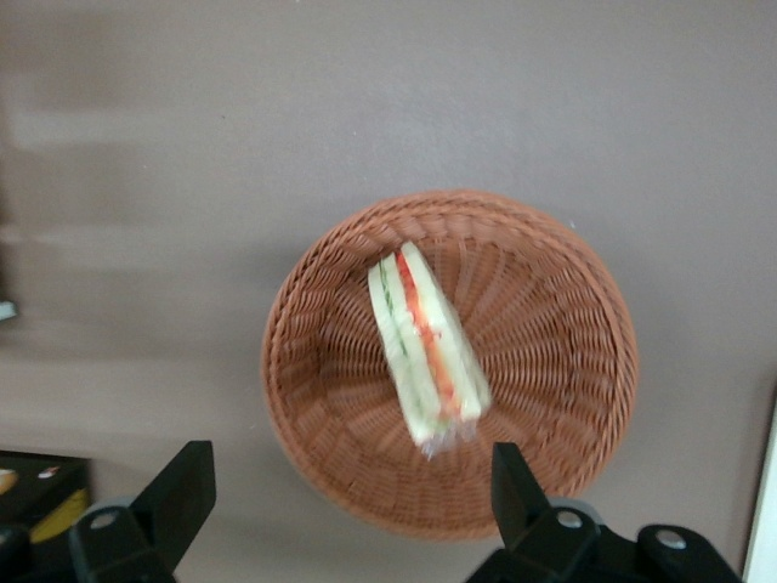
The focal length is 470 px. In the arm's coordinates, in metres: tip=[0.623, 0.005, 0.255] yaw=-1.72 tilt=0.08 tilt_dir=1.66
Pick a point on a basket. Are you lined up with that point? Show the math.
Basket: pixel (538, 303)
Spot straight below the gripper: (393, 322)
Error right in the image ≈ 0.118 m
Error up in the image ≈ 0.004 m
Image right, in the arm's axes = (cos(yaw), sin(yaw)) = (cos(-1.72), sin(-1.72)) = (-0.149, -0.989)
Image up, in the arm's axes = (-sin(yaw), cos(yaw)) = (0.989, -0.149)
Move = error right * image right + error up * image up = 0.118 * (-0.149, -0.989) + 0.004 * (0.989, -0.149) = (-0.014, -0.117) m
Goal = tip + move = (0.623, 0.005) + (-0.014, -0.117) = (0.609, -0.112) m
Length of the move = sqrt((-0.014)^2 + (-0.117)^2) = 0.118 m
Lined up (within 0.02 m)? 0.118 >= 0.02, so no
